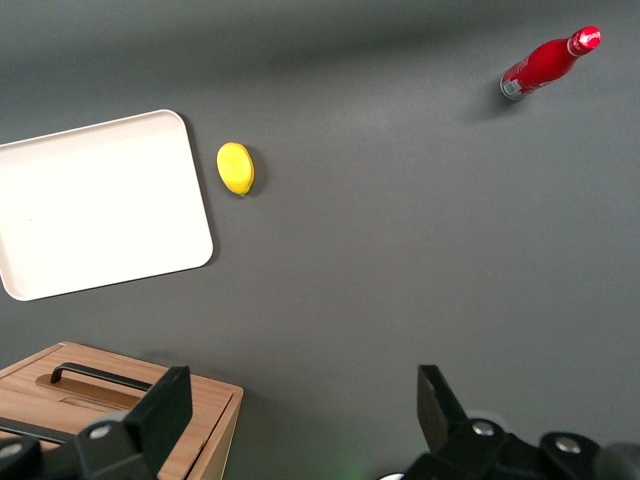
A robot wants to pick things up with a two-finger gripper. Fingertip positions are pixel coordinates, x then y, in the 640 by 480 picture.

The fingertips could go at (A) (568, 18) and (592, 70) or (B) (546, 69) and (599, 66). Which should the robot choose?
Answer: A

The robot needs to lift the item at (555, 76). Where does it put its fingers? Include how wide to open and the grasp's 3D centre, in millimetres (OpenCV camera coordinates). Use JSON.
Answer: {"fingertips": [[561, 20], [597, 65]], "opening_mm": 73, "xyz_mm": [322, -249, 482]}

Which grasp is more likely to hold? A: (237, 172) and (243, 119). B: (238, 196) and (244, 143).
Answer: B

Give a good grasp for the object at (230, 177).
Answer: [[239, 196], [241, 142]]

